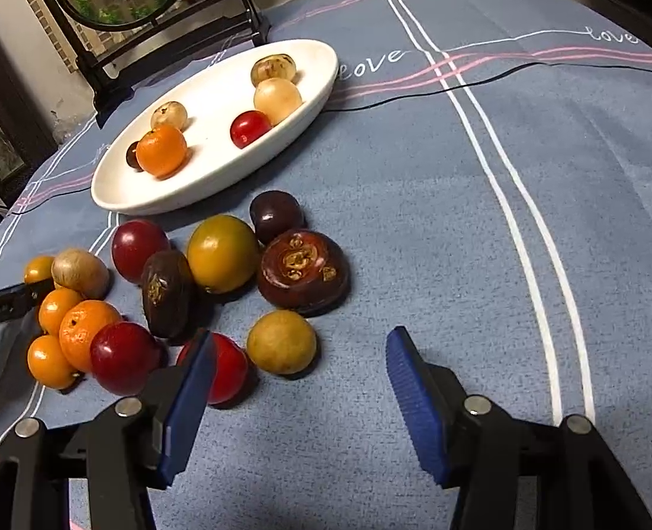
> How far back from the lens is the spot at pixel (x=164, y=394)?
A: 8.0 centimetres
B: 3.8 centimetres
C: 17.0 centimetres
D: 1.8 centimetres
A: 8.0 centimetres
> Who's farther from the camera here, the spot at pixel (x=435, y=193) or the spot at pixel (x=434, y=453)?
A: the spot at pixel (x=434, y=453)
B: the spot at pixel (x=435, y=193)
B: the spot at pixel (x=435, y=193)
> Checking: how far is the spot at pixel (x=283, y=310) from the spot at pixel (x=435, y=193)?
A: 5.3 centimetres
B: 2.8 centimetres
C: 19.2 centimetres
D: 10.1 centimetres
D: 10.1 centimetres
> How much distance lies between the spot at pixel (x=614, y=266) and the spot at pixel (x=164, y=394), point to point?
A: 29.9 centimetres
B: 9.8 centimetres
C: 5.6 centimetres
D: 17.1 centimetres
D: 17.1 centimetres
